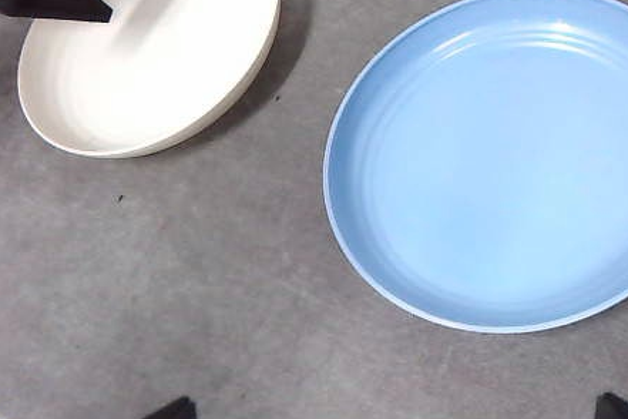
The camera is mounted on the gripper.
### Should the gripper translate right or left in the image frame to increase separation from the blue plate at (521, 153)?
left

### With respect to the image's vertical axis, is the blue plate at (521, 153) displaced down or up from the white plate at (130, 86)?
down

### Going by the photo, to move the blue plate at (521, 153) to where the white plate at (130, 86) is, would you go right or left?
left

